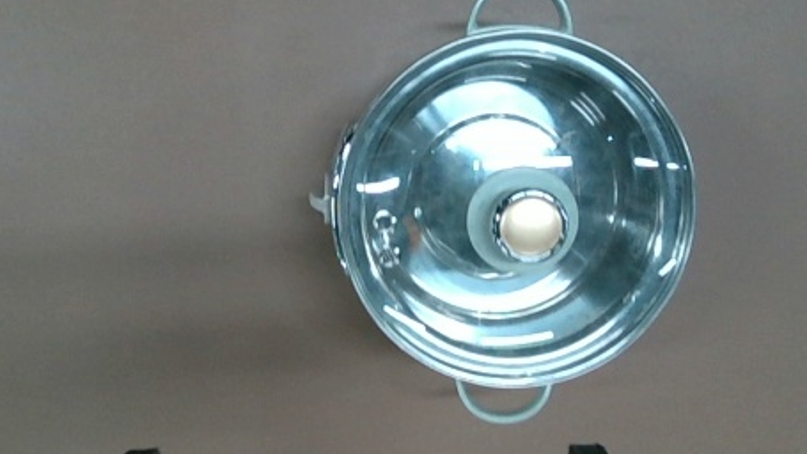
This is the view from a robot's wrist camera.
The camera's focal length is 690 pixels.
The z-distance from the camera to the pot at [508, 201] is 41.2 cm.
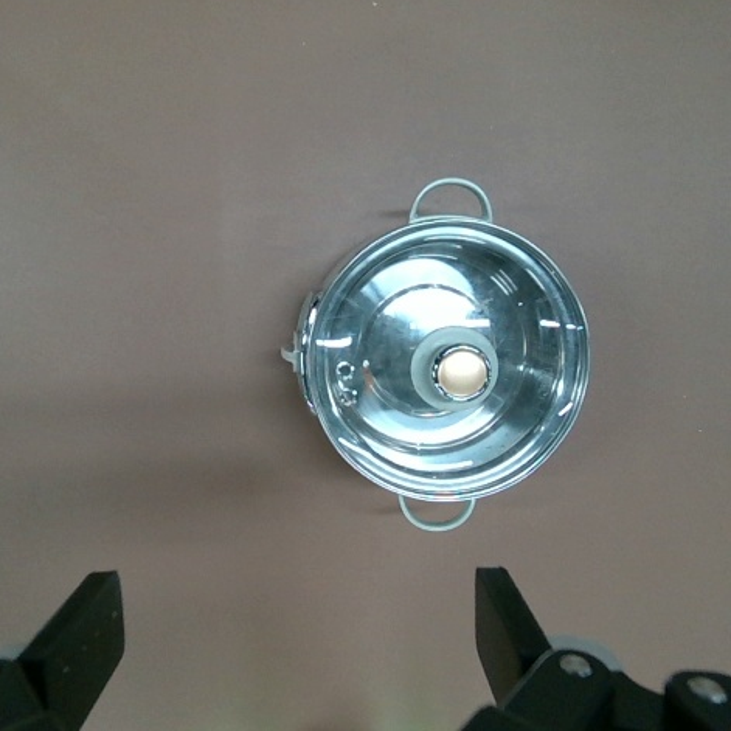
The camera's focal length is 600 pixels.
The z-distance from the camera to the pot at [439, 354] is 46.4 cm.
